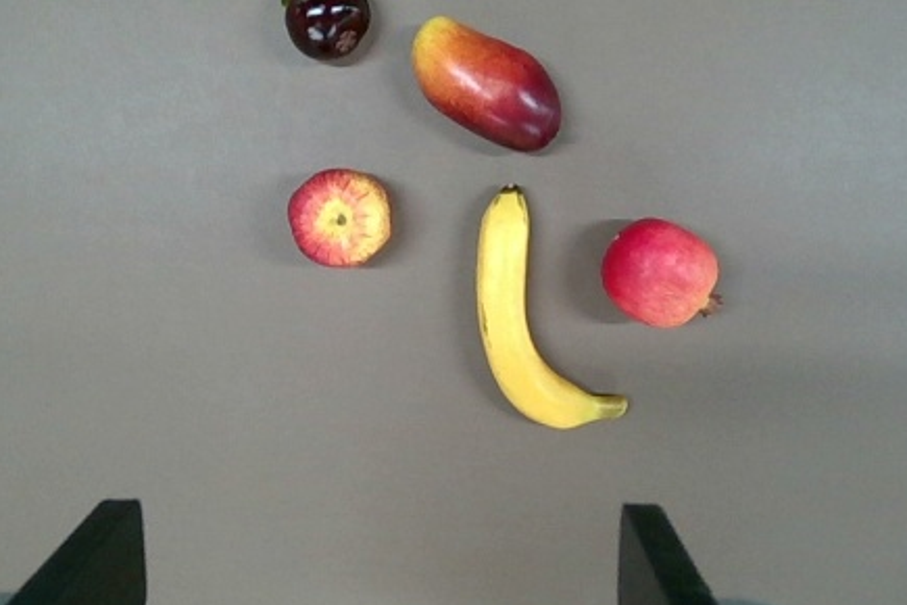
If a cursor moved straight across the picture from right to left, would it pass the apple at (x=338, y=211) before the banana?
no
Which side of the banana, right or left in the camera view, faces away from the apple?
right
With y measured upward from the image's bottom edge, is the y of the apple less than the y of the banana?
no
